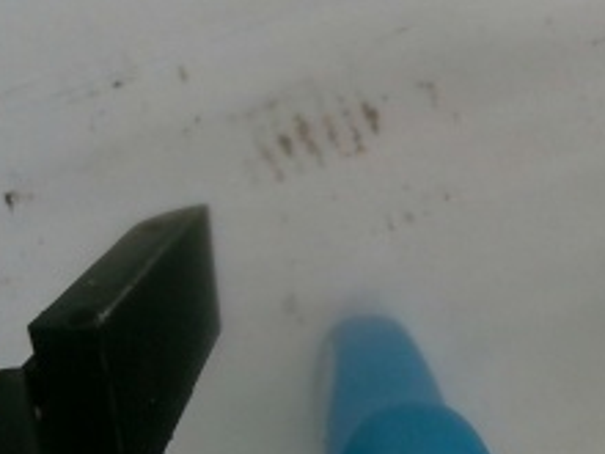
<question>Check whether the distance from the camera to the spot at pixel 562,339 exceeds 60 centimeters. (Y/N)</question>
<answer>N</answer>
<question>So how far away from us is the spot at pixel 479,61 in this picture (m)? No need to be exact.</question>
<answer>0.30 meters</answer>
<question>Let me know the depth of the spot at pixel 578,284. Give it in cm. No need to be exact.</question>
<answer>30 centimeters</answer>
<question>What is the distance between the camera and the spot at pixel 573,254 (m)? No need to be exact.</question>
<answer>0.30 meters</answer>
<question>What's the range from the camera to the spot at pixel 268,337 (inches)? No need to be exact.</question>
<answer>12 inches</answer>
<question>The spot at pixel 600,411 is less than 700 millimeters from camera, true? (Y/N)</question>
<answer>Y</answer>
